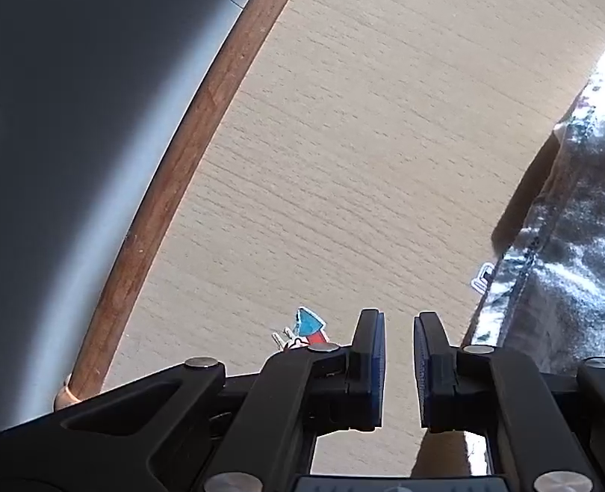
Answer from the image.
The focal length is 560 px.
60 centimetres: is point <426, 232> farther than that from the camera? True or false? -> false
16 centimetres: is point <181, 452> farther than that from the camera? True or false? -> false
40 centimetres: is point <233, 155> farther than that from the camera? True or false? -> false
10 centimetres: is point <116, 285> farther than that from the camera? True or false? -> true
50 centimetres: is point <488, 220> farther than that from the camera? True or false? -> false
